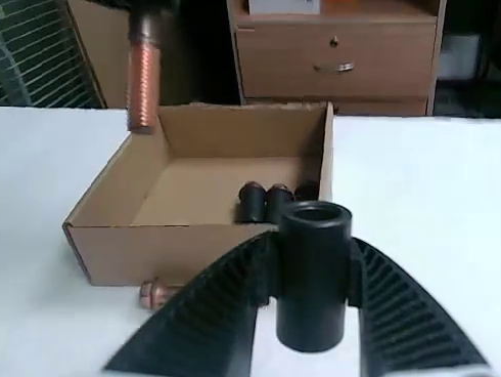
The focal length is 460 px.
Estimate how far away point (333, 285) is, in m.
0.125
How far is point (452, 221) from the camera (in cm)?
30.8
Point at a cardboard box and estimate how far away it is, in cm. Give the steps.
Location: (154, 216)
Opposite edges: (75, 251), (329, 104)
Apparent span = √((329 - 75)² + (251 - 104)²) = 293 px
Physical span ≈ 19.6 cm
Depth = focal length × physical span / apparent span = 460 × 19.6 / 293 = 30.8 cm
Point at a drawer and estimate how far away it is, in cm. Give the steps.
Location: (351, 59)
Opposite edges: (239, 60), (430, 60)
Apparent span = 430 - 239 = 191 px
Physical span ≈ 39.7 cm
Depth = focal length × physical span / apparent span = 460 × 39.7 / 191 = 95.6 cm
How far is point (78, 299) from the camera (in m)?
0.276
